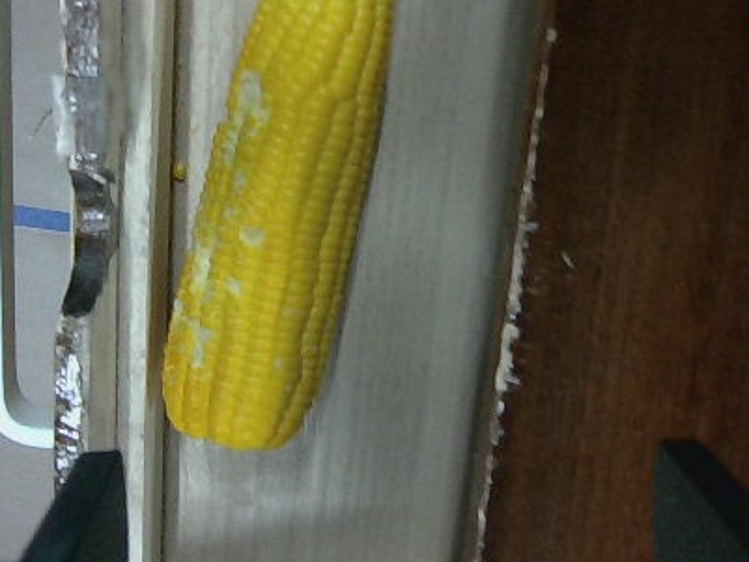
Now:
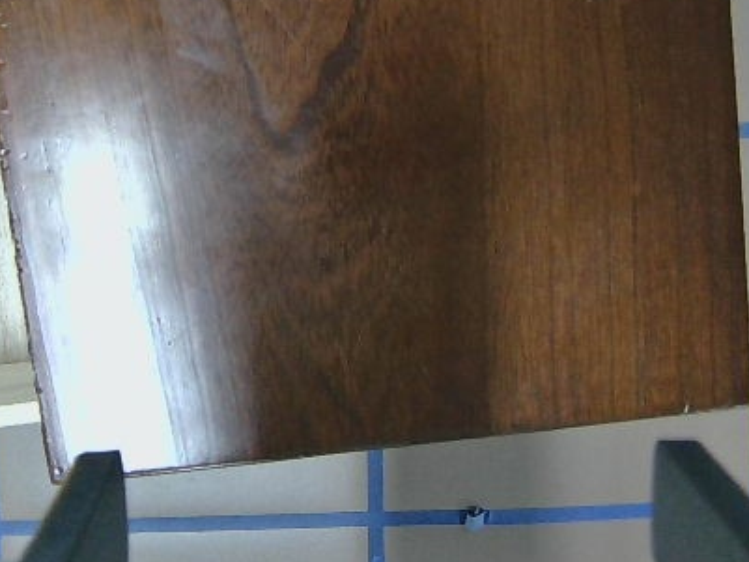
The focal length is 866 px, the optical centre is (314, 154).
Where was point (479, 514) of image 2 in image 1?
out of view
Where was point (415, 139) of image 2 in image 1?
out of view
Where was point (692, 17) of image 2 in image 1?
out of view
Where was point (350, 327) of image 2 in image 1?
out of view
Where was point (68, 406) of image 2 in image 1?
out of view
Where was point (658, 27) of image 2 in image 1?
out of view
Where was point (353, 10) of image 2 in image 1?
out of view
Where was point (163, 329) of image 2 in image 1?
out of view
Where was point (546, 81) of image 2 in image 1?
out of view
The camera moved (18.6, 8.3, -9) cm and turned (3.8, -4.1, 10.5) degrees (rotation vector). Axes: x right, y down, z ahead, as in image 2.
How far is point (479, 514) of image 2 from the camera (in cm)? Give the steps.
In image 1: out of view, so can't triangulate
Estimated depth ~ 54.4 cm
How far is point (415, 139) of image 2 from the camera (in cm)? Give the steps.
In image 1: out of view, so can't triangulate
Estimated depth ~ 30.3 cm
